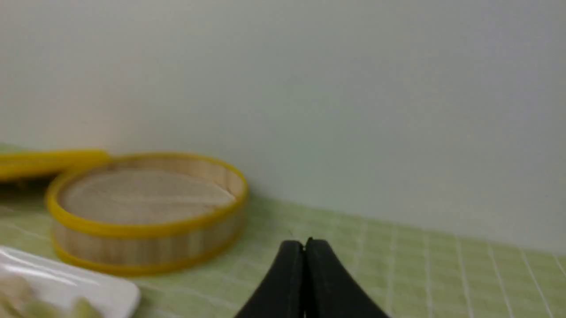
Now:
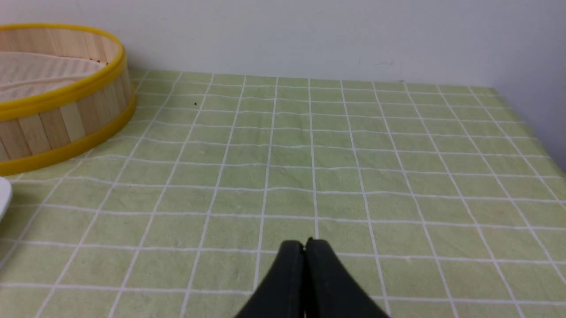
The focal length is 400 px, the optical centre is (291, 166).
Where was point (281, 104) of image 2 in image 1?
[365, 246]
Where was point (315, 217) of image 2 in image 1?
out of view
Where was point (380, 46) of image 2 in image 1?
[467, 206]
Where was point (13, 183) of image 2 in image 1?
[140, 288]
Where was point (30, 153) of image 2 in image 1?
[156, 263]
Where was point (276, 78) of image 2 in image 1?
[364, 219]
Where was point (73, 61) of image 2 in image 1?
[201, 182]
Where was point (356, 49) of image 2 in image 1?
[443, 205]
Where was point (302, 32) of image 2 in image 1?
[393, 184]
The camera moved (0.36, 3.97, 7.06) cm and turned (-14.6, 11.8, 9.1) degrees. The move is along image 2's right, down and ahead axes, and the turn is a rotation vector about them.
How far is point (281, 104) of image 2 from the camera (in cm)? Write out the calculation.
Match in image 1: (365, 246)
Lens distortion: small
With the camera's turn undone = (365, 246) rotated by (14.6, -11.8, -9.1) degrees = (285, 137)
Shift in y = 137 - 104 = 33 px
Pixels from centre = 137 - 166 = -29 px
Depth = (focal length * move down - pixels from centre * move ahead) / shift = (400 * 3.97 - (-29) * 7.06) / 33 = (1588 - (-204.74)) / 33 = 1792.74 / 33 = 54.3 cm
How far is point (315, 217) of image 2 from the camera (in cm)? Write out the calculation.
Match in image 1: out of view, so can't triangulate
Estimated depth: about 35.9 cm
